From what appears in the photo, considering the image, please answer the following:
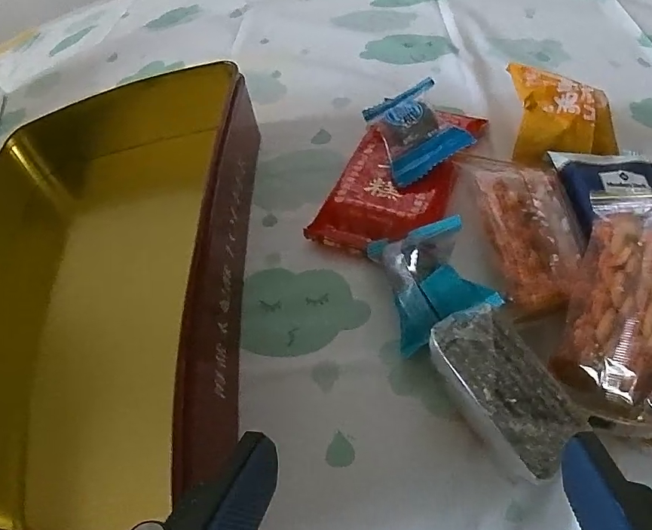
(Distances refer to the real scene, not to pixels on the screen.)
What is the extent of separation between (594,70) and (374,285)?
0.782 feet

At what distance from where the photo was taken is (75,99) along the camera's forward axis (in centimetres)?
35.9

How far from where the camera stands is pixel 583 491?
0.273ft

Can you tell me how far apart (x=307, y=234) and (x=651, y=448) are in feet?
0.578

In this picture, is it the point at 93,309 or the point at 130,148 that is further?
the point at 130,148

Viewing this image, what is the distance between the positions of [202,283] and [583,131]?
20.1cm

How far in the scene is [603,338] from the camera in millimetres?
140

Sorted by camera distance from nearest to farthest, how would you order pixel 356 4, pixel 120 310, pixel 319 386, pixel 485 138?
pixel 319 386 → pixel 120 310 → pixel 485 138 → pixel 356 4

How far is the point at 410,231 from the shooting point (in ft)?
0.669

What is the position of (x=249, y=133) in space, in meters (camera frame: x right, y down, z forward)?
(-0.044, -0.072, 0.246)

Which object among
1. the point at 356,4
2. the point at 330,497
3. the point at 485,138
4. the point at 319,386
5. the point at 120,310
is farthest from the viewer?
the point at 356,4

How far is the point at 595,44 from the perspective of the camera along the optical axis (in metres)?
0.297

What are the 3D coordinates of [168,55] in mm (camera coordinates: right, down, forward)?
(-144, -182, 363)

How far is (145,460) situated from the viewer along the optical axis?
0.587ft

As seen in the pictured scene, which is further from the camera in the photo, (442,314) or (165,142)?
(165,142)

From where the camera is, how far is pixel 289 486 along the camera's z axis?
164 mm

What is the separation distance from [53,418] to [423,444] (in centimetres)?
18.0

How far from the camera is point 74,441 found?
18.9 cm

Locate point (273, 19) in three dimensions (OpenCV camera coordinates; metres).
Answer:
(-0.055, -0.213, 0.366)

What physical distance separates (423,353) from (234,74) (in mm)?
170

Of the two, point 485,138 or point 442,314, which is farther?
point 485,138

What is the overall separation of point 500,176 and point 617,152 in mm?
85

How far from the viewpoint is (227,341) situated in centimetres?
18.5
